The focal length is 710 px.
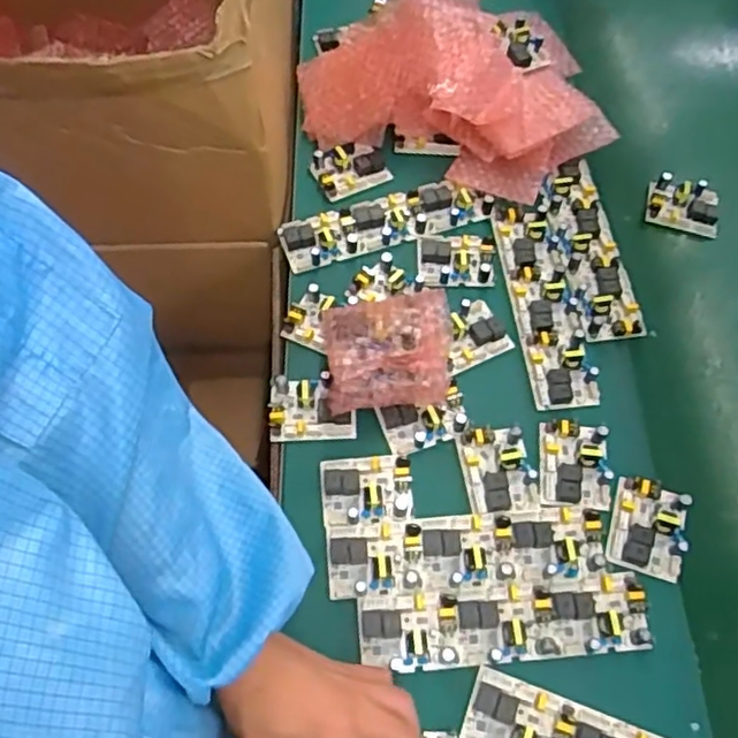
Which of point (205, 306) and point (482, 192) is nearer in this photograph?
point (482, 192)

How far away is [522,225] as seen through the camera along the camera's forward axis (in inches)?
31.11

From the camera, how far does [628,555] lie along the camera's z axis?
0.616 meters

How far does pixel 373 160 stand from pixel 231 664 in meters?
0.600

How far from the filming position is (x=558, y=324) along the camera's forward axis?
733 mm

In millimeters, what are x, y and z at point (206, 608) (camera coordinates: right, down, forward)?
(-96, 142, 423)

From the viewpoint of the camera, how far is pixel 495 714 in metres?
0.563

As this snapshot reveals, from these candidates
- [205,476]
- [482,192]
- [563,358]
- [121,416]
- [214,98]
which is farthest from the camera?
[482,192]

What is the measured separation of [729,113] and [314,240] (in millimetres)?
1214

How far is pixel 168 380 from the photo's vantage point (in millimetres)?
475

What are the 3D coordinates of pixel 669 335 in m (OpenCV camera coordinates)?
(0.321, -0.036, 0.755)

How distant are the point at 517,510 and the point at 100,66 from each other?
1.718 ft

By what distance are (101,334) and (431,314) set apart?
32.7 cm

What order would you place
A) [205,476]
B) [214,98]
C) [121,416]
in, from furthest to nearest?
1. [214,98]
2. [205,476]
3. [121,416]

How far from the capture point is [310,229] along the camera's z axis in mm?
777

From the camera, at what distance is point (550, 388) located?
0.689 meters

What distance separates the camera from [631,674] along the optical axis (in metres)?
0.583

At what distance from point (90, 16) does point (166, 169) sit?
0.583 meters

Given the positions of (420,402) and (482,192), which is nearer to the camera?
(420,402)

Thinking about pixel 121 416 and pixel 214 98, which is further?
pixel 214 98

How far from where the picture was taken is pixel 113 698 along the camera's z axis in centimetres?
29.4

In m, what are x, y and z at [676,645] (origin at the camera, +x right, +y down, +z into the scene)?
(0.260, 0.234, 0.597)

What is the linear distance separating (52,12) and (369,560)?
3.148 ft
